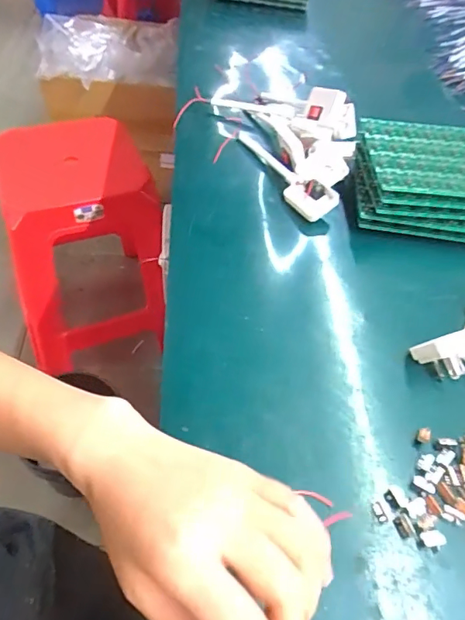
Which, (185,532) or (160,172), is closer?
(185,532)

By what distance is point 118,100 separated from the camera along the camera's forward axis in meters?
1.302

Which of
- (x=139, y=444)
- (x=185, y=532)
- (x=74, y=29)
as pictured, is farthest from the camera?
(x=74, y=29)

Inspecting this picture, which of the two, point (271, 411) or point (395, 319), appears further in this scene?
point (395, 319)

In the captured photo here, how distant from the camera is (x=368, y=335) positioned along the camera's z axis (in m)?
0.399

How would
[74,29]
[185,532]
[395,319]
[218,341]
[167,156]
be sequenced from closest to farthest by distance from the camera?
[185,532], [218,341], [395,319], [74,29], [167,156]

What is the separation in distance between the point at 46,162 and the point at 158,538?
87.2 cm

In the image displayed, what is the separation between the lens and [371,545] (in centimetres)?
29.2

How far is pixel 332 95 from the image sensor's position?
0.514 m

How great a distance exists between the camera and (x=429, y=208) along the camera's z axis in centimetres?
44.9

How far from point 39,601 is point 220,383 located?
9.38 inches

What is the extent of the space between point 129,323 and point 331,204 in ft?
2.339

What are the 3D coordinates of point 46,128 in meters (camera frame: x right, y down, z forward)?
(-0.370, -0.361, 0.933)

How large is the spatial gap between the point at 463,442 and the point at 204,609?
23.0 cm

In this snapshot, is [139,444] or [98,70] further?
[98,70]

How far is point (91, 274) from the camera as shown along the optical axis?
139.4 centimetres

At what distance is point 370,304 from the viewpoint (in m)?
0.421

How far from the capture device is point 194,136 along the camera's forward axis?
56.5 cm

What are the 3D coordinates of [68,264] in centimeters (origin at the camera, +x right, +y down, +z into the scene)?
(-48.7, -13.5, 139.8)

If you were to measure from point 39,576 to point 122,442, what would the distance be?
9.71 inches

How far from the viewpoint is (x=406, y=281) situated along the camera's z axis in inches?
17.45

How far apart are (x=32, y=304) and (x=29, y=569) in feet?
1.970

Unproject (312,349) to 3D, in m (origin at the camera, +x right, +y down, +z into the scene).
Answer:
(0.064, 0.032, 0.378)
